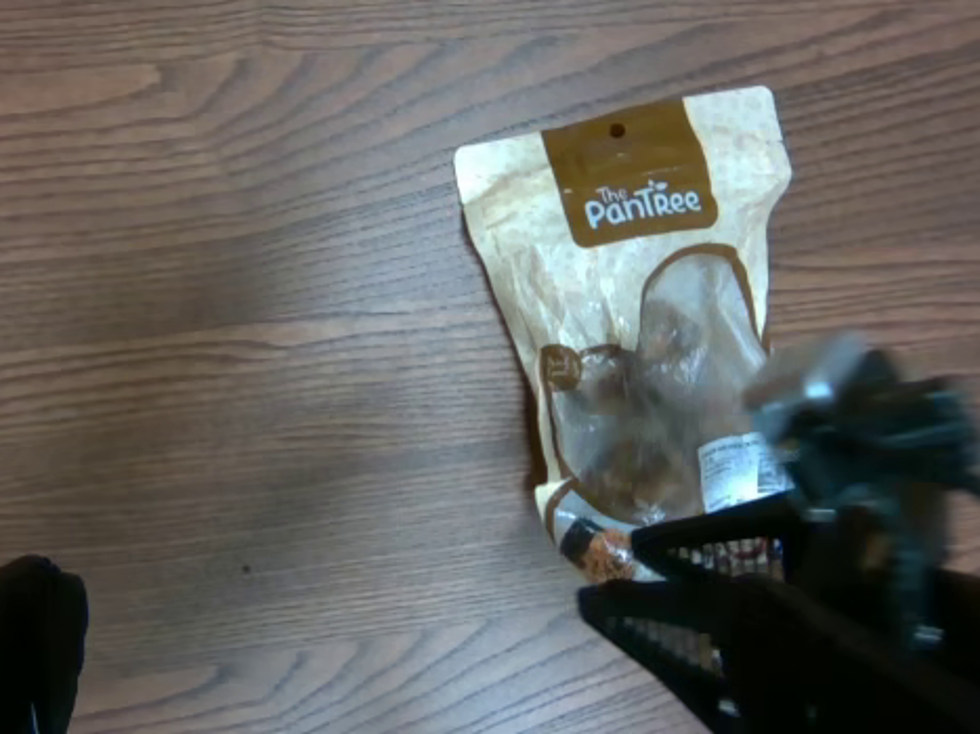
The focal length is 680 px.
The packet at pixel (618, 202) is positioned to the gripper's right.
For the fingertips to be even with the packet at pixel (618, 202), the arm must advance 25.7 cm.
